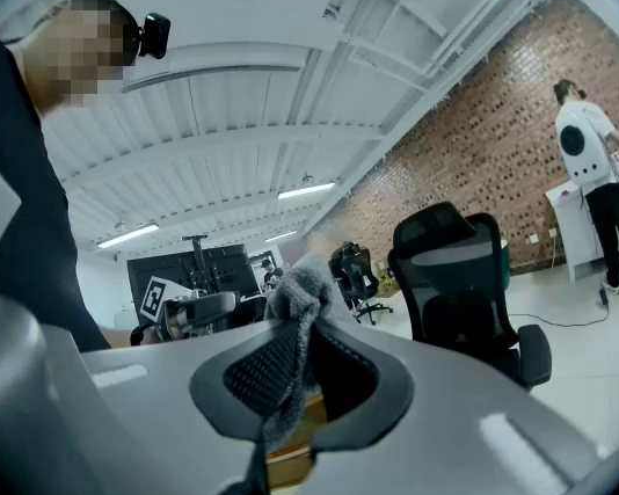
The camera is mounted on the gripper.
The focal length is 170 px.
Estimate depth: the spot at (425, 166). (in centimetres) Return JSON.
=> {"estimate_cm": 219.0}
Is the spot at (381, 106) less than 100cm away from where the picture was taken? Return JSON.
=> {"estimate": false}
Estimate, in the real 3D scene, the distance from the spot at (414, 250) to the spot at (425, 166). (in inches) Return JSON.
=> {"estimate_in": 90.2}
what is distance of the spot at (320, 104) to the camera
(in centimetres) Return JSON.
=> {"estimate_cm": 176.2}
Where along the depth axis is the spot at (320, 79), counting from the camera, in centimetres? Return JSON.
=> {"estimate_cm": 140.8}
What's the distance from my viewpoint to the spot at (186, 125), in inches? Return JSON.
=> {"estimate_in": 53.7}
